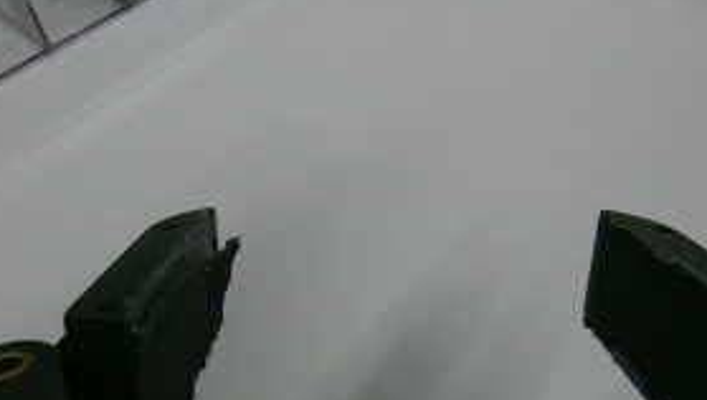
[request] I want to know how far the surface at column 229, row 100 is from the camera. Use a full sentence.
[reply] Seen from the camera, the surface at column 229, row 100 lies at a depth of 218 mm.
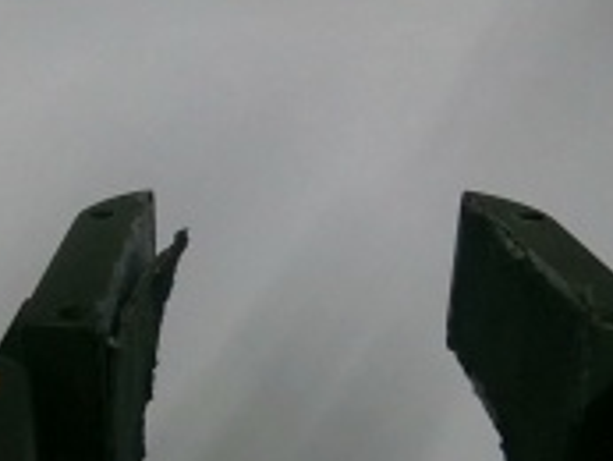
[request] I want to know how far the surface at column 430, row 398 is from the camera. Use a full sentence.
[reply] Seen from the camera, the surface at column 430, row 398 lies at a depth of 174 mm.
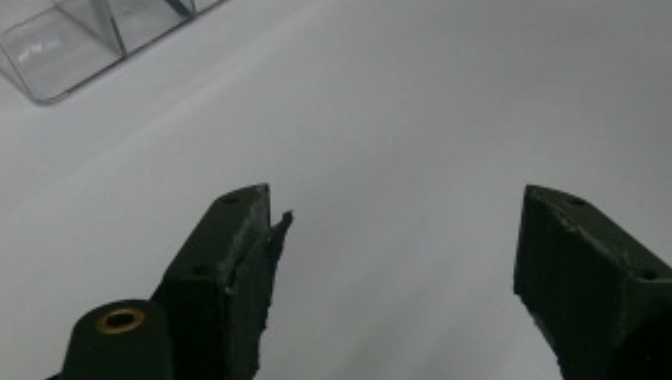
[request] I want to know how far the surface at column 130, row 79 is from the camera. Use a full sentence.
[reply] Seen from the camera, the surface at column 130, row 79 lies at a depth of 245 mm.
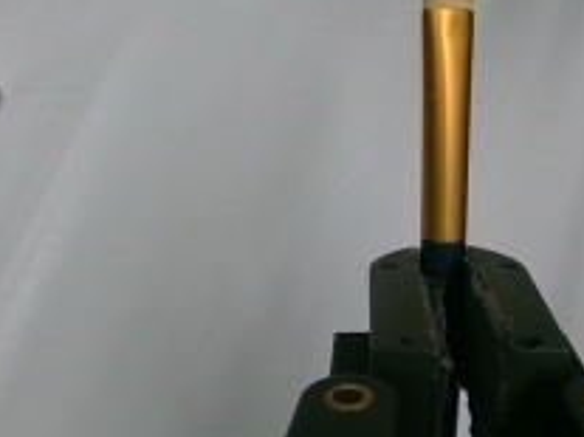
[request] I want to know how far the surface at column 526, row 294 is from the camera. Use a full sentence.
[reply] Seen from the camera, the surface at column 526, row 294 lies at a depth of 85 mm.
